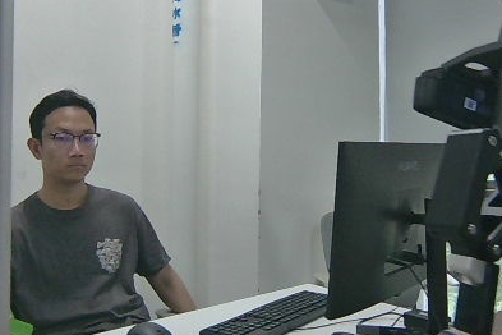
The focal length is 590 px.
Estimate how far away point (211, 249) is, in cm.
258.7
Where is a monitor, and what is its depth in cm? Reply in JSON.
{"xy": [383, 187], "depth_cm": 116.2}
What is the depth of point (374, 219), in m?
1.137
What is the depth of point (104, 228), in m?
1.730
